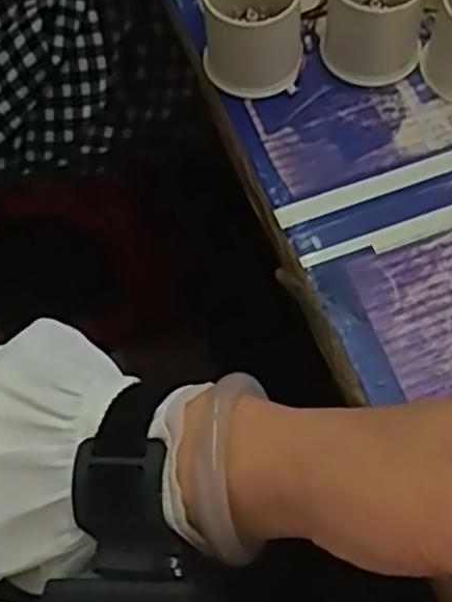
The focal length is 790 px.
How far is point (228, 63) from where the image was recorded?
1.464ft

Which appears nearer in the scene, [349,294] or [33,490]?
[33,490]

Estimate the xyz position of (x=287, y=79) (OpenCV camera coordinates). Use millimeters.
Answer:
(35, -123, 448)

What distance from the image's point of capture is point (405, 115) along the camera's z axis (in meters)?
0.439

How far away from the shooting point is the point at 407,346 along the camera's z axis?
37.3 cm

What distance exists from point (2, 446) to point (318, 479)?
12.2 cm

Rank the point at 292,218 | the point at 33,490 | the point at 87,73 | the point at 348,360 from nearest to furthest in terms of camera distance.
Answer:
1. the point at 33,490
2. the point at 348,360
3. the point at 292,218
4. the point at 87,73

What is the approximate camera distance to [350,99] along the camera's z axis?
445 mm

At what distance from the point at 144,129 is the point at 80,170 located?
0.076 m

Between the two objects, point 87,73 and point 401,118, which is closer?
point 401,118

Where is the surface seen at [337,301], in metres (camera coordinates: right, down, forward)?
(0.055, 0.001, 0.386)

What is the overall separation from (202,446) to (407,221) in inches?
7.35

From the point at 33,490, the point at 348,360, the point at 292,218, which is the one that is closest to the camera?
the point at 33,490

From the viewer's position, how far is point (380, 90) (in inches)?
17.61

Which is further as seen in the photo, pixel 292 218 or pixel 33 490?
pixel 292 218

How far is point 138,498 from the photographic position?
0.916 feet

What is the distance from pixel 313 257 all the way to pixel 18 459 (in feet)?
0.585

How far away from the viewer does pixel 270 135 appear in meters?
0.435

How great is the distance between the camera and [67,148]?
0.696m

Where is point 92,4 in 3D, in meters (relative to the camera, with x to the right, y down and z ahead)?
(-0.108, -0.243, 0.681)

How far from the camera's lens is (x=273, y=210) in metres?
0.415

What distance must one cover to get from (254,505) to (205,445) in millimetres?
28

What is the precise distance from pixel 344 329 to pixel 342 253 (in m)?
0.043
